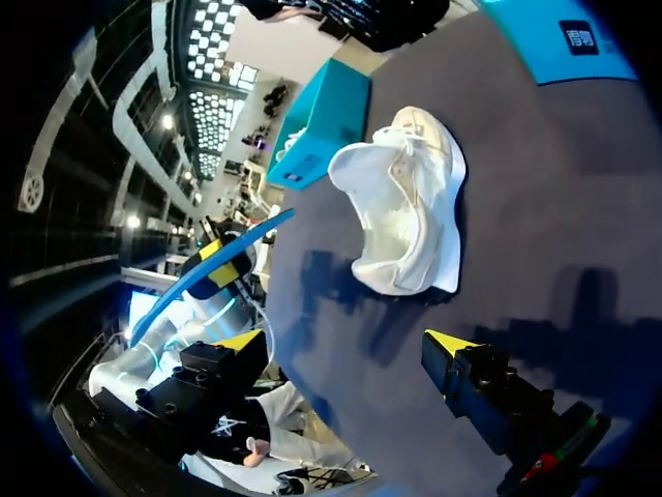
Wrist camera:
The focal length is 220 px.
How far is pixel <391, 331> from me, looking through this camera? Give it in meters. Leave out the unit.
0.313
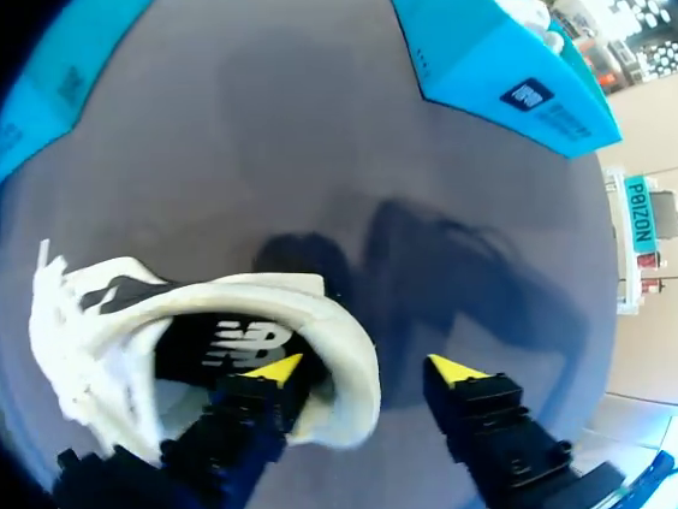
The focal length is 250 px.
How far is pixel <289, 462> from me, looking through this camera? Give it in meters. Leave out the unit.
0.166
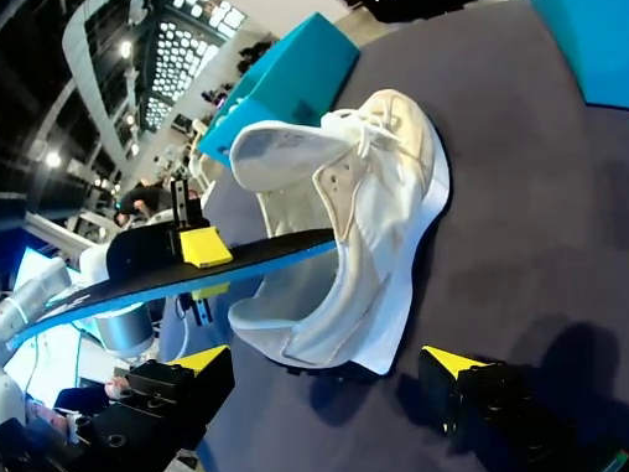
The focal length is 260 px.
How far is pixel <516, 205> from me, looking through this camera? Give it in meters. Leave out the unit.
0.158
